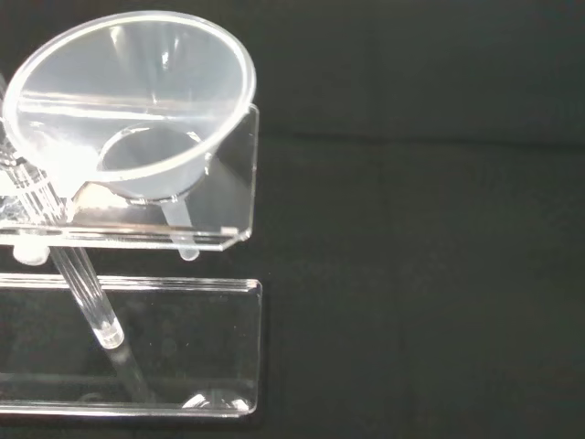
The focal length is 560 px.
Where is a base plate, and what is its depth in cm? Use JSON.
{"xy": [186, 360], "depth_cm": 37.7}
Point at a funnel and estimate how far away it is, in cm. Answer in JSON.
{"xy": [129, 101], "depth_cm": 23.6}
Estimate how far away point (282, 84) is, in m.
0.55
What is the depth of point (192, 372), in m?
0.37
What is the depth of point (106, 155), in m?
0.22
